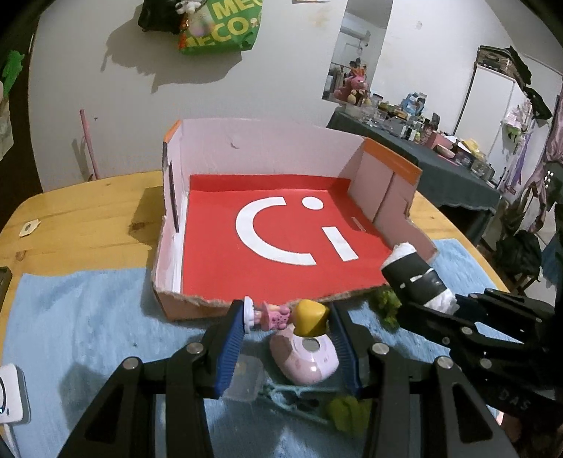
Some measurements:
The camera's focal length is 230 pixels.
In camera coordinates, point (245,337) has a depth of 16 cm.
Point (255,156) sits 30 cm from the camera.
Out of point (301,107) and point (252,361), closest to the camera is point (252,361).
